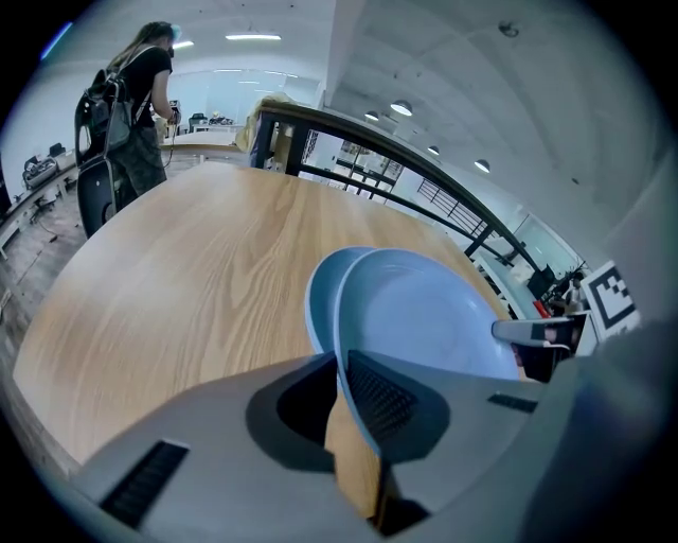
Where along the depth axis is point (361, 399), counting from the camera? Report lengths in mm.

85 millimetres.

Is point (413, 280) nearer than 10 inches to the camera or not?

Yes.

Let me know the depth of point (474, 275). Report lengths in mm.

515 millimetres.

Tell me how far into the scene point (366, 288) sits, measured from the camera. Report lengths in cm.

15.9 centimetres.

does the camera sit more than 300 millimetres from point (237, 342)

No.

